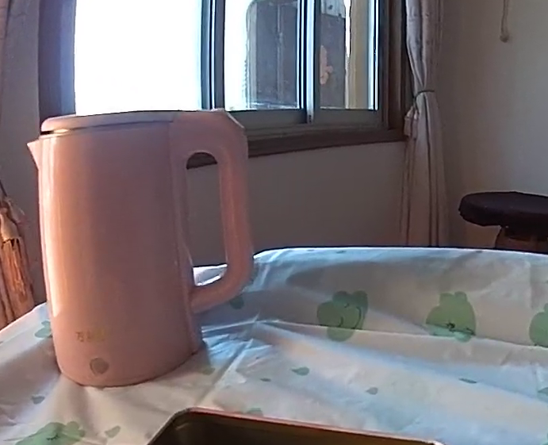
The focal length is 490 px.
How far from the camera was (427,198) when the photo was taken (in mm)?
2294

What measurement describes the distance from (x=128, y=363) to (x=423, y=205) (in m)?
2.127

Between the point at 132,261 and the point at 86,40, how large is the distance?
1026mm

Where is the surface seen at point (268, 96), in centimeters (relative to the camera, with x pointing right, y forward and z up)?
(-3.8, 178.9, 47.4)

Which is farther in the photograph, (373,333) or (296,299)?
(296,299)

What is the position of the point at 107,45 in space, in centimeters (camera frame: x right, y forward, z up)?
(-46.9, 121.6, 49.5)

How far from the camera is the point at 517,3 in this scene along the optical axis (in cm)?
216.5

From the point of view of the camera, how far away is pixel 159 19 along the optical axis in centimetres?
135.0

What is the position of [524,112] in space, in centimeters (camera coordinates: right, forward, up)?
(123.8, 224.2, 63.3)

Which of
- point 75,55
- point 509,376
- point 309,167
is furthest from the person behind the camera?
point 309,167

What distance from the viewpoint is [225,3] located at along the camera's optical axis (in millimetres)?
1463

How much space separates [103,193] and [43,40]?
85.0 centimetres

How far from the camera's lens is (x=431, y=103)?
89.32 inches

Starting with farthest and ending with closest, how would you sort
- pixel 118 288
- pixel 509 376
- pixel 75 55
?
1. pixel 75 55
2. pixel 118 288
3. pixel 509 376

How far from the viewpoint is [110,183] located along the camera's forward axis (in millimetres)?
356

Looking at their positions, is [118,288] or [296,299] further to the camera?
[296,299]

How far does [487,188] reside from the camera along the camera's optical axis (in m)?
2.419

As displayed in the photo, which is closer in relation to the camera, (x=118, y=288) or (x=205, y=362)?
(x=118, y=288)

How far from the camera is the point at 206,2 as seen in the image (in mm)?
1443

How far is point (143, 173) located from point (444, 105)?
7.778 feet

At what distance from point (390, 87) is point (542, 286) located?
2.056 metres

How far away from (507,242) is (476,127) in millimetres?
753

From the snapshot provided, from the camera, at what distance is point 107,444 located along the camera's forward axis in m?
0.293
